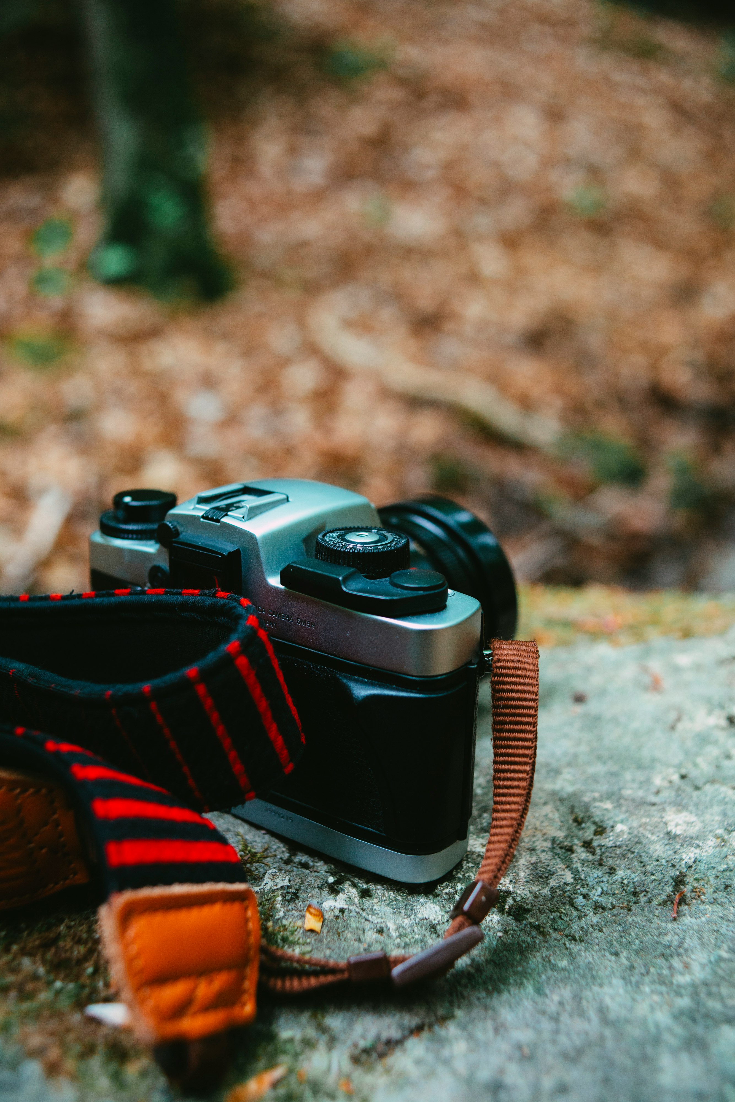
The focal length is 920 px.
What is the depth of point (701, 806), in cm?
30.0
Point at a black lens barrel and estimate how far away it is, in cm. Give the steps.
Position in the image: (461, 556)
Opposite edges: (411, 500), (517, 621)
Span in the image = √((517 - 411)² + (621 - 500)²) = 161 px
Actual span ≈ 5.6 cm
Distance = focal length · actual span / span in the image = 920 · 5.6 / 161 = 32.0 cm
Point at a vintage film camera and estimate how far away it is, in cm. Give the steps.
Position in the image: (344, 647)
Opposite edges: (231, 485), (466, 845)
Span in the image = √((466 - 231)² + (845 - 485)²) = 430 px
Actual span ≈ 12.7 cm
Distance = focal length · actual span / span in the image = 920 · 12.7 / 430 = 27.2 cm
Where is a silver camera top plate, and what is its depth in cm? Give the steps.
Position in the image: (288, 541)
Opposite edges: (93, 535), (476, 654)
Span in the image = √((476 - 93)² + (654 - 535)²) = 401 px
Actual span ≈ 12.0 cm
Distance = focal length · actual span / span in the image = 920 · 12.0 / 401 = 27.5 cm
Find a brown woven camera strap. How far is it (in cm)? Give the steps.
Position in the image: (495, 858)
Opposite edges: (300, 993), (538, 649)
Span in the image = √((538 - 300)² + (993 - 649)²) = 418 px
Actual span ≈ 11.9 cm
Distance = focal length · actual span / span in the image = 920 · 11.9 / 418 = 26.2 cm
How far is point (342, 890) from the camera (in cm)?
27.1
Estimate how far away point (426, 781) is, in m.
0.258
